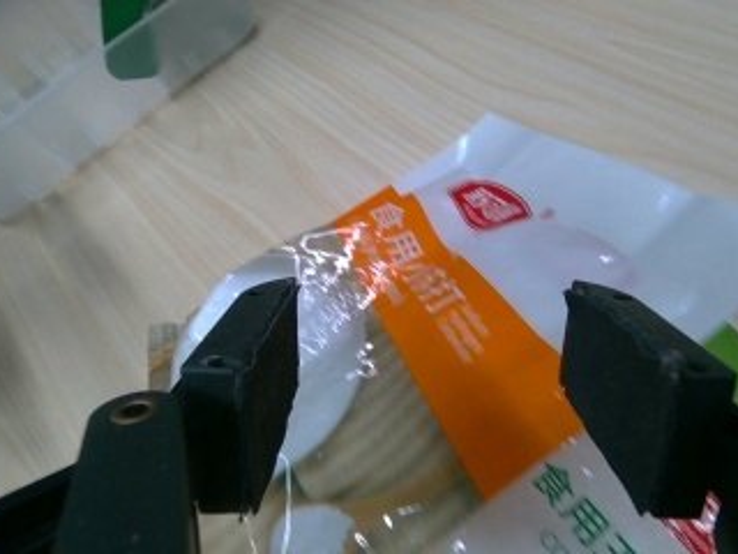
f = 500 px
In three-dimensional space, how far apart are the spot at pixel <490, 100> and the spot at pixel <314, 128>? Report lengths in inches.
3.8 in
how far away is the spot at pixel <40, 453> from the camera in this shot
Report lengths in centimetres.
22.7 cm
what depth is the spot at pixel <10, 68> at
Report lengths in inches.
14.5 in
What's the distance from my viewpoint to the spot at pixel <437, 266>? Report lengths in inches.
7.2 in
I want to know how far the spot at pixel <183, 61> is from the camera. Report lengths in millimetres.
317 mm
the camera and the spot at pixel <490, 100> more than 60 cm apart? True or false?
False
